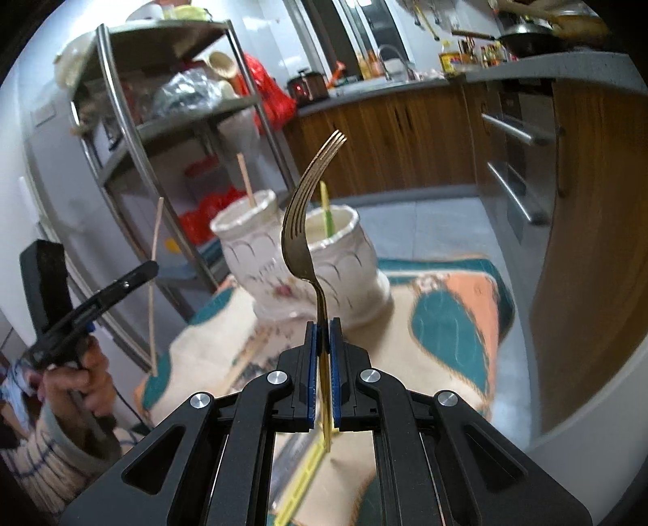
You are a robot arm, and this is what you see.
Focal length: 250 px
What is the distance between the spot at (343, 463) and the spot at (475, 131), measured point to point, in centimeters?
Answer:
Approximately 150.0 cm
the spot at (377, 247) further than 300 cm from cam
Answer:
No
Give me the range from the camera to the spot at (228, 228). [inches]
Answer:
Approximately 9.2 in
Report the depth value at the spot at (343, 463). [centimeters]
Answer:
Approximately 15.8 cm
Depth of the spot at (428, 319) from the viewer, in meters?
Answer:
Approximately 0.251 m
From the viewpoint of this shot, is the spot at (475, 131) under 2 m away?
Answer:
Yes
